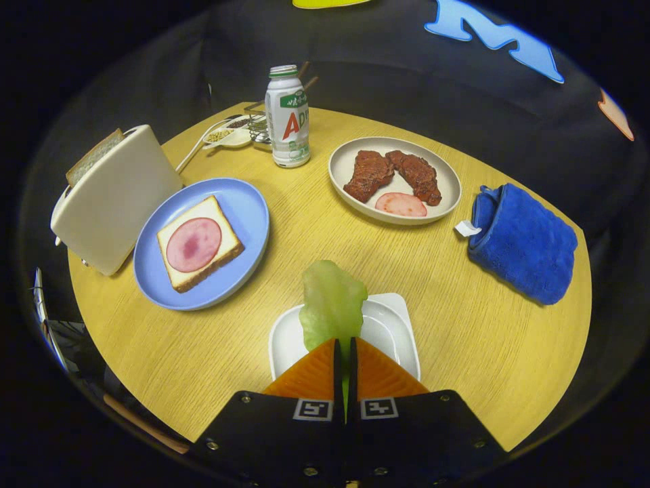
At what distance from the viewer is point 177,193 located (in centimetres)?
27.6

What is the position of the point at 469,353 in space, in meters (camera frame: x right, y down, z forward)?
(0.158, 0.142, 0.174)

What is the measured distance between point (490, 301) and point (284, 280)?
257mm

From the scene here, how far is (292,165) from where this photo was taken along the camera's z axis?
346 millimetres

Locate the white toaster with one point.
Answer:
[114,200]

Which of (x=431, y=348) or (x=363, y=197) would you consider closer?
(x=431, y=348)

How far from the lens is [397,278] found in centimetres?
23.3

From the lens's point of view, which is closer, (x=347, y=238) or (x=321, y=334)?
(x=321, y=334)

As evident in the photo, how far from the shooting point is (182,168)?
379 mm

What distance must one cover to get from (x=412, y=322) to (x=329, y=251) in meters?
0.13

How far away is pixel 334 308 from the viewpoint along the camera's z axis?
5.87 inches

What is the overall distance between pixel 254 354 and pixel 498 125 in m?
0.67

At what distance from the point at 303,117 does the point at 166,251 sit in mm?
294

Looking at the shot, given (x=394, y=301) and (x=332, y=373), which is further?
(x=394, y=301)

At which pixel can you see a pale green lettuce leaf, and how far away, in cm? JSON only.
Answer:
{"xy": [333, 305], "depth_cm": 15.0}

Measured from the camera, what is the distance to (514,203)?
203mm

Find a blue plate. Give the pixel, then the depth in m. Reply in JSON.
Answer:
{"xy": [246, 203], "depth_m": 0.289}

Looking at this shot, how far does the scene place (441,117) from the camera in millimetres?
390

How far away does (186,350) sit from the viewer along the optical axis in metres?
0.19

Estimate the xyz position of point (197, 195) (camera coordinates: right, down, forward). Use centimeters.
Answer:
(-20.6, -8.8, 29.7)
